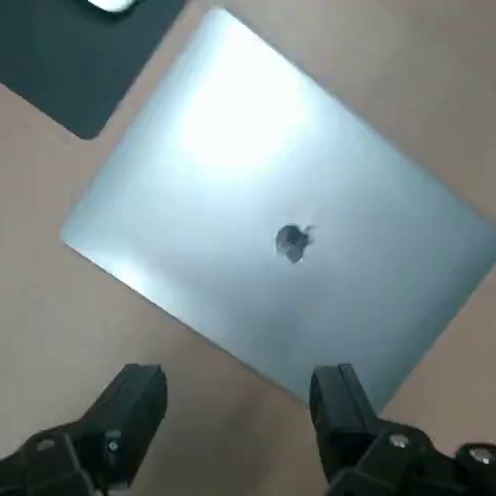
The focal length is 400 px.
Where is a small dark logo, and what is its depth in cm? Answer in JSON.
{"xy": [292, 240], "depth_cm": 32.6}
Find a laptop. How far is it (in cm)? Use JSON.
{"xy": [248, 206], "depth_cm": 32.0}
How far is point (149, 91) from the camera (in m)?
0.306
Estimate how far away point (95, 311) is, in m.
0.326
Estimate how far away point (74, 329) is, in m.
0.327
